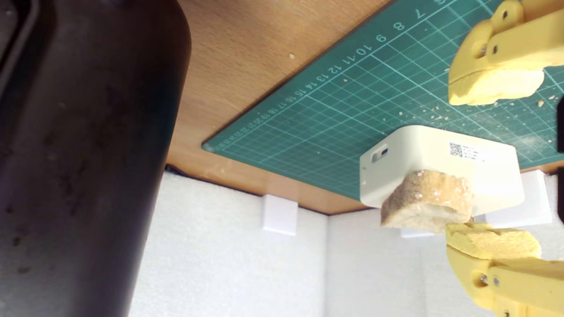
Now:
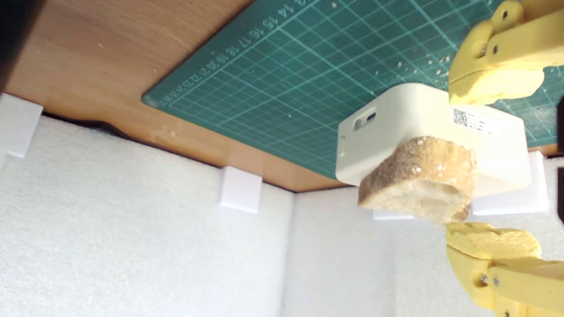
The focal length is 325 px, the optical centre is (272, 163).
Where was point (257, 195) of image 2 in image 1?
[294, 219]
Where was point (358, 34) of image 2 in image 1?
[365, 96]
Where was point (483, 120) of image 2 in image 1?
[477, 150]
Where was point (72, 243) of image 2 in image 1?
[147, 264]
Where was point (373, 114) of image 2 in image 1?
[386, 150]
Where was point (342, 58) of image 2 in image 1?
[355, 111]
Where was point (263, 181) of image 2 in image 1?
[299, 206]
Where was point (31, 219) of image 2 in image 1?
hidden
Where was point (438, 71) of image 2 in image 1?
[432, 116]
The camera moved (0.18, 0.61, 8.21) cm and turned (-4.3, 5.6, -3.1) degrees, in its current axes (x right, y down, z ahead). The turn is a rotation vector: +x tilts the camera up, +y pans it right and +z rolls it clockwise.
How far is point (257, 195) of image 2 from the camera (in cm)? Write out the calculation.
In image 1: (294, 219)
Lens distortion: small
Without the rotation = (294, 219) rotated by (4.3, -5.6, 3.1) degrees = (260, 194)
Shift in x = 260 - 257 = 3 px, too small to triangulate
Estimated depth: about 58.7 cm
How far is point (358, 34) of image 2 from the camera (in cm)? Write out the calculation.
In image 1: (365, 96)
Lens distortion: small
Without the rotation = (365, 96) rotated by (4.3, -5.6, 3.1) degrees = (337, 76)
Shift in y = 76 - 34 = 42 px
Pixels from centre = 76 - 163 = -87 px
Depth = (focal length * move down - pixels from centre * move ahead) / shift = (325 * 0.61 - (-87) * 8.21) / 42 = (198.25 - (-714.27)) / 42 = 912.52 / 42 = 21.7 cm
